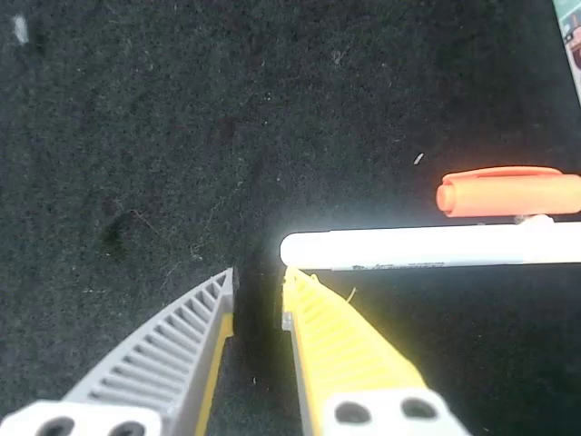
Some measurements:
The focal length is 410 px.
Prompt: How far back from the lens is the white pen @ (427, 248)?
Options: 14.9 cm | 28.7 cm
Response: 14.9 cm

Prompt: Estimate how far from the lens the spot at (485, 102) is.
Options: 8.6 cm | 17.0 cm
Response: 17.0 cm

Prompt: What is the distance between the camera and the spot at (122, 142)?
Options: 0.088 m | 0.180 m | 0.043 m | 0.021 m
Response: 0.180 m

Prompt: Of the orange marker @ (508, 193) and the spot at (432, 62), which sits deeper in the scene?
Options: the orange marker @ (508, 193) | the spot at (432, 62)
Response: the spot at (432, 62)

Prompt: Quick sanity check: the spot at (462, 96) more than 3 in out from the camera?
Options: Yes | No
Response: Yes

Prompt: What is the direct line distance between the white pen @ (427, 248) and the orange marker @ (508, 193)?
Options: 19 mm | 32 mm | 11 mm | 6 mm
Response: 32 mm

